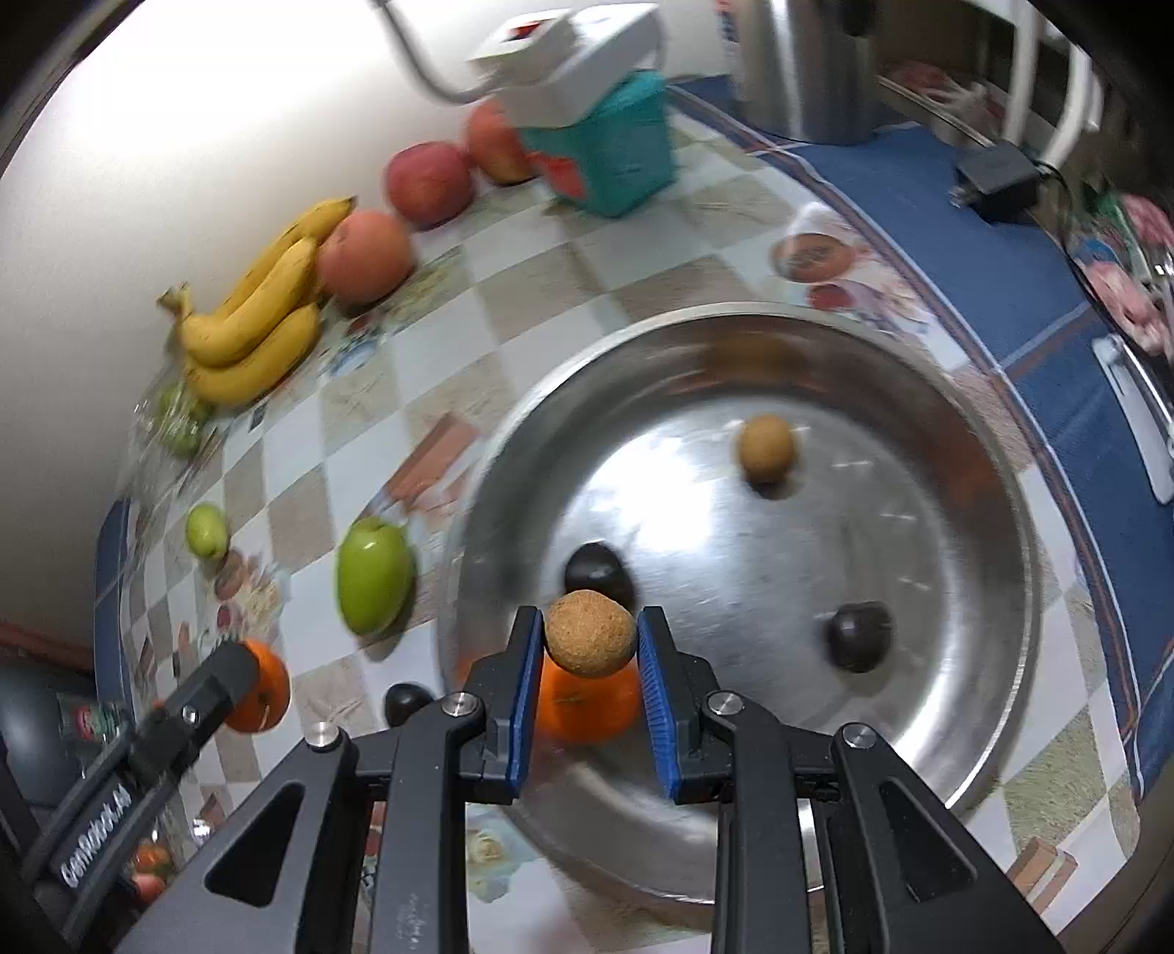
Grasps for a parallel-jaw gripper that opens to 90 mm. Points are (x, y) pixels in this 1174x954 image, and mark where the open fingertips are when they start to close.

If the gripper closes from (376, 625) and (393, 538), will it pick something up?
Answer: No

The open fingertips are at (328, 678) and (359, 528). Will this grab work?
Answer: No

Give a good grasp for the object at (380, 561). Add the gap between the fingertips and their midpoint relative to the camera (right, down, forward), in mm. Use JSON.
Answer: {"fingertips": [[367, 662], [404, 500]], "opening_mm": 84, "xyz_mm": [-100, 38, 205]}

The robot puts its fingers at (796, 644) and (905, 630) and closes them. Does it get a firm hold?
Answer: Yes

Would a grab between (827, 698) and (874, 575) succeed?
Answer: Yes

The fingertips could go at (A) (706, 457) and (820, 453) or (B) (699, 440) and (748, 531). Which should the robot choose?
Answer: A

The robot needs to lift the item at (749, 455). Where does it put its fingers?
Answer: [[712, 445], [818, 473]]

